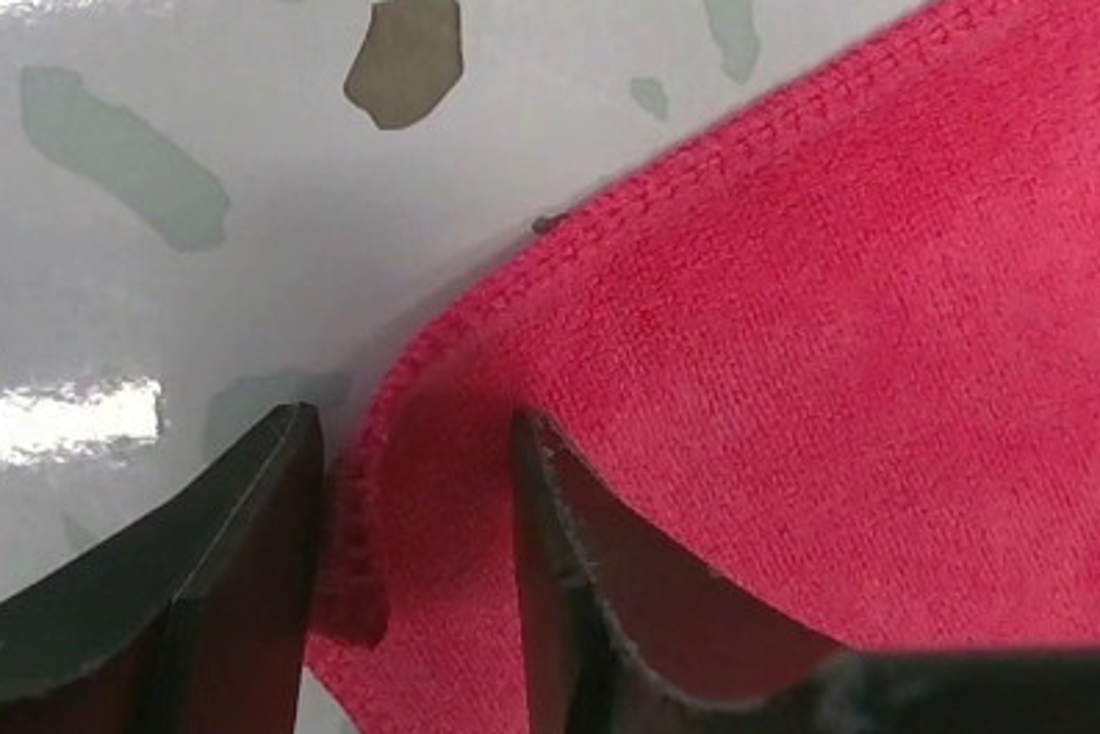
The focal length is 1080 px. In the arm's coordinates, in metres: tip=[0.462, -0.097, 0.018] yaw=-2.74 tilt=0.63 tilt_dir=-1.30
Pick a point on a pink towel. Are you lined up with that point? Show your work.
Pink towel: at (957, 344)
Where the gripper would land, going straight down: (412, 423)
Error right in the picture ≈ 0.081 m
Error up in the picture ≈ 0.009 m
Picture right, in the arm's axes = (cos(yaw), sin(yaw)) = (cos(-2.74), sin(-2.74)) = (-0.920, -0.391)
Picture up, in the arm's axes = (-sin(yaw), cos(yaw)) = (0.391, -0.920)
Move = error right * picture right + error up * picture up = 0.081 * (-0.920, -0.391) + 0.009 * (0.391, -0.920) = (-0.071, -0.040) m
Goal = tip + move = (0.462, -0.097) + (-0.071, -0.040) = (0.391, -0.137) m
Distance to move = sqrt((-0.071)^2 + (-0.040)^2) = 0.081 m
Lined up (within 0.02 m)? 0.081 >= 0.02, so no
